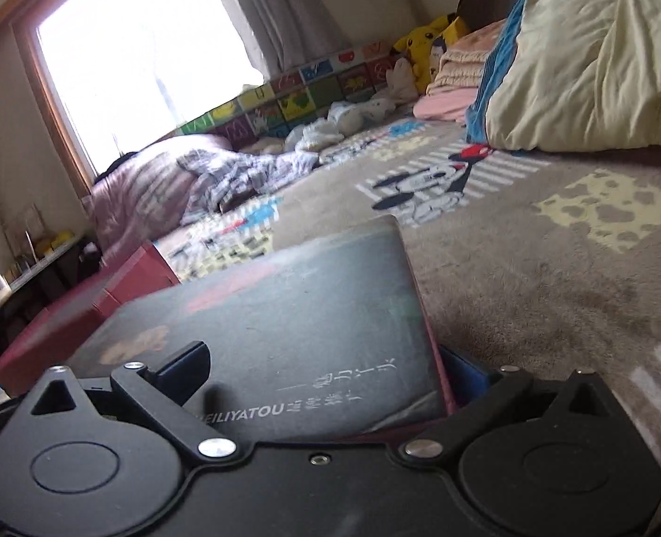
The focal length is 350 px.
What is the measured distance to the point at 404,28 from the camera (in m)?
1.486

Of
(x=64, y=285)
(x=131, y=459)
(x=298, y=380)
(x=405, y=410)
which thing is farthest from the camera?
(x=64, y=285)

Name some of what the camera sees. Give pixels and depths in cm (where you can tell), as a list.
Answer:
- cluttered desk (25, 268)
- cartoon-print grey blanket (531, 226): 25.9 cm

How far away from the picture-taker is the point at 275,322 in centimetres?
14.5

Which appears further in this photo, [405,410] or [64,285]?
[64,285]

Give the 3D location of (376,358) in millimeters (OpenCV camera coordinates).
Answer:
(15, 29, 108)

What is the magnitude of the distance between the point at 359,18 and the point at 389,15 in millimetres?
175

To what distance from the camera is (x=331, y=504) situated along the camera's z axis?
0.148 ft

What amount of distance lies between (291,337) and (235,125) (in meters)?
1.610

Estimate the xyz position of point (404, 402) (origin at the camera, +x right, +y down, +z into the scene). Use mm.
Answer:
(21, 37, 89)

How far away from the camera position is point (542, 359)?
15.2cm

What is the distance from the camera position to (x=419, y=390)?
9.1cm

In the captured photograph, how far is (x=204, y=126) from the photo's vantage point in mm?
1483

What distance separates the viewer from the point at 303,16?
138.4 cm

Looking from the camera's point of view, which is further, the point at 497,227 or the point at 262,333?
the point at 497,227

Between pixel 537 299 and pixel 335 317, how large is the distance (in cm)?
13.8

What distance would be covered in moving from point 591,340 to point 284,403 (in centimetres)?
15.7

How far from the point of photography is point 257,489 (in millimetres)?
47
